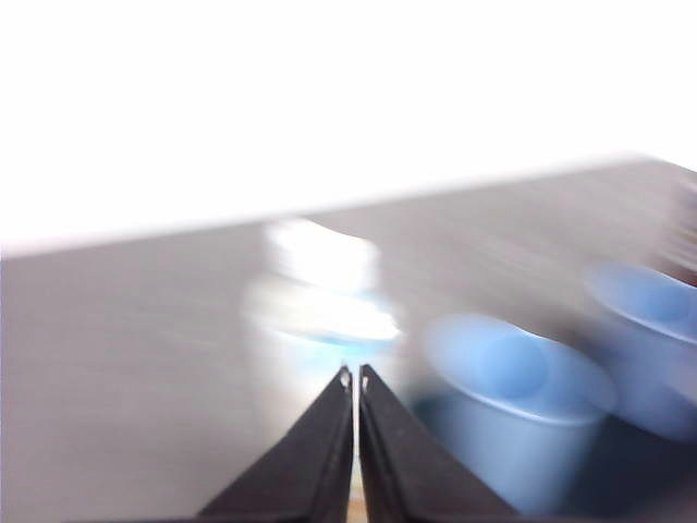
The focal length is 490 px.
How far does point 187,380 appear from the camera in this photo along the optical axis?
0.448m

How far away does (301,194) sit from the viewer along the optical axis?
0.779 m

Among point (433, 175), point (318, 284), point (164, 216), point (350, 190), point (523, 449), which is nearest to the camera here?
point (523, 449)

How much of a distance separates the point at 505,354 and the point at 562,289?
273 mm

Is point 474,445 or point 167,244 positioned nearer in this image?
point 474,445

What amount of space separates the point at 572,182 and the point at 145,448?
789 millimetres

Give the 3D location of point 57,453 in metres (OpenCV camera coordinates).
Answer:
(-0.229, 0.147, 0.380)

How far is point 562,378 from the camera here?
32.9 cm

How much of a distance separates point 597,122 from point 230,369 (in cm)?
82.8

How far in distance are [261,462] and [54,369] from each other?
0.460 meters

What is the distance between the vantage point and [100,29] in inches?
22.27

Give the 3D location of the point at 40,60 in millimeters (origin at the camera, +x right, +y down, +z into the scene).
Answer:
(-355, -227, 557)

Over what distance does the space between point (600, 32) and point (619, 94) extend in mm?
134

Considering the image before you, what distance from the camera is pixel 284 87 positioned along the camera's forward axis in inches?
26.98

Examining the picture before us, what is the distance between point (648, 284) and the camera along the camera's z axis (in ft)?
1.392

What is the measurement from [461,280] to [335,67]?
1.152 feet

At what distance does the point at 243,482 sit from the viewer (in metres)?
0.075

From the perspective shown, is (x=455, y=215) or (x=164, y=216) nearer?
(x=164, y=216)

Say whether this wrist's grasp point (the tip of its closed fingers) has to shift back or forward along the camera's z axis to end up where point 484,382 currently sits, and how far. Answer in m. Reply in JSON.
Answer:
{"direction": "forward", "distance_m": 0.248}

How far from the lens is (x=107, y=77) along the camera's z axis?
593 mm

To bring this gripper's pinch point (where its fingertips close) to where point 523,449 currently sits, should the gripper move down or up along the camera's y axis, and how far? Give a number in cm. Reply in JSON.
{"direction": "down", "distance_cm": 8.8}

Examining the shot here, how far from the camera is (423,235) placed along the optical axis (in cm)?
69.4

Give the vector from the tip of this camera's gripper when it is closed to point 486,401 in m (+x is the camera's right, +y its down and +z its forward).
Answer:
(0.077, 0.055, 0.176)

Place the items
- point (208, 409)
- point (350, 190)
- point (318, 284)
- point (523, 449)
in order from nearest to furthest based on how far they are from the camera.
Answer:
point (523, 449) < point (208, 409) < point (318, 284) < point (350, 190)

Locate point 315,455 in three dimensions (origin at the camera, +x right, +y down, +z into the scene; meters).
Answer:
(-0.007, 0.032, 0.081)

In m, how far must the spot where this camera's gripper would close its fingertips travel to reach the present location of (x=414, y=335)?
0.399

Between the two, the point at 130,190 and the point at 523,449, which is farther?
the point at 130,190
